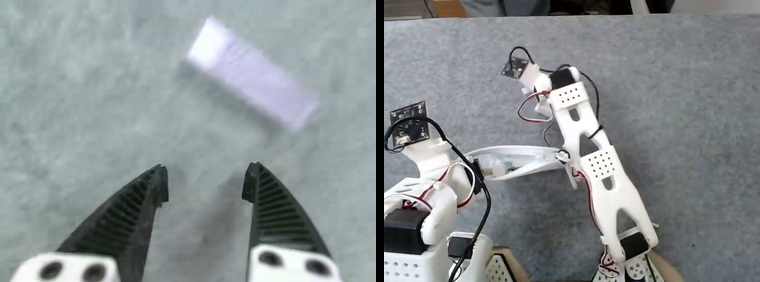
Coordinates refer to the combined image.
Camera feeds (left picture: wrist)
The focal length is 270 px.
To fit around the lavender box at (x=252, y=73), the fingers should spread 2.1 cm.
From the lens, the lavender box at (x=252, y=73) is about 12.2 cm away.
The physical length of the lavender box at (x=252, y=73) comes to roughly 6.7 cm.
